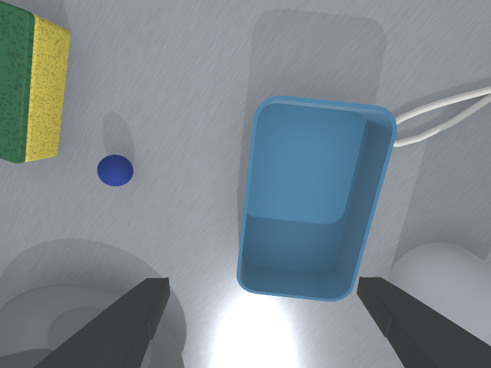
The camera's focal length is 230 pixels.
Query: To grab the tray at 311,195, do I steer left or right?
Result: Hmm, right.
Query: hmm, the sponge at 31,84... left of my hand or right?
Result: Should be left.
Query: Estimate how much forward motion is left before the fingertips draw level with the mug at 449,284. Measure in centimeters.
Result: 7.7 cm in the pointing direction.
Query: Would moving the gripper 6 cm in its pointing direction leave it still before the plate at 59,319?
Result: yes
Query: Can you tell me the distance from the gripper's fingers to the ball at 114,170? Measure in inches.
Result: My estimate: 6.5 in.
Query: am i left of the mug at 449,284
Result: yes
